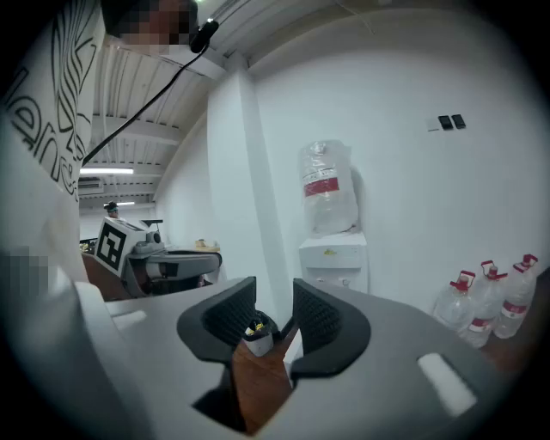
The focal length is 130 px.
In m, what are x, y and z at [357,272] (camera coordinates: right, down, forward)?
(0.342, 0.232, 0.469)

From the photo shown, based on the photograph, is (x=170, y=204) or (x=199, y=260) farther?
(x=170, y=204)

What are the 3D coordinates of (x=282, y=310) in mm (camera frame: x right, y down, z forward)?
(52, 716, 874)

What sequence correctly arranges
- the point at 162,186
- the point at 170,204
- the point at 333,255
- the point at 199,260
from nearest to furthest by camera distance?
1. the point at 199,260
2. the point at 333,255
3. the point at 170,204
4. the point at 162,186

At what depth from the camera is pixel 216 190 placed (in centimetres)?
105.0

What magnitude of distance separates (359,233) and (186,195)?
2463 mm

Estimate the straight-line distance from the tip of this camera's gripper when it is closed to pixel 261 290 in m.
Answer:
0.900

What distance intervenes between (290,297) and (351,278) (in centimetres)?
66.9

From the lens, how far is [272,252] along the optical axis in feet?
2.920

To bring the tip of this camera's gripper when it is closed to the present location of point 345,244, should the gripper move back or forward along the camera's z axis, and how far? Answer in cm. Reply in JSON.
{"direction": "forward", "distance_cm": 36.9}

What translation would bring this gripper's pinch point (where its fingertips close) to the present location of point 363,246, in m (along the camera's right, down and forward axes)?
(0.346, 0.058, 0.335)

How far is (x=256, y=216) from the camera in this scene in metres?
0.821

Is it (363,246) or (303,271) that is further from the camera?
(303,271)

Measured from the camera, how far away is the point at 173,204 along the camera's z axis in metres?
2.533

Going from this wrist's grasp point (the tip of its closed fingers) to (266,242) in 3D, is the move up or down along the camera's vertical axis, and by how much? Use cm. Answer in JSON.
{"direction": "down", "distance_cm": 11.5}

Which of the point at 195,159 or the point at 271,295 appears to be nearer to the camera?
the point at 271,295

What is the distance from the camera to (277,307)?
2.730 ft

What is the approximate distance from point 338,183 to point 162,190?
14.777 ft

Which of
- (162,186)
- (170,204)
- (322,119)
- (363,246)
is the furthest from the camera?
(162,186)

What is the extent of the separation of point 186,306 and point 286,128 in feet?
3.612

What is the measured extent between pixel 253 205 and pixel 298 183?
1.128ft

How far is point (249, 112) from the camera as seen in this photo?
0.887m

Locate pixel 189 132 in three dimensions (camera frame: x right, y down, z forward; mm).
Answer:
(-1407, -1390, 1671)

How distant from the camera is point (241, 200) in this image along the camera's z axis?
0.888 metres

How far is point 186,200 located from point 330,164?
238.1cm

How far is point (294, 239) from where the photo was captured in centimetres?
93.7

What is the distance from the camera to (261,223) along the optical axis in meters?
0.839
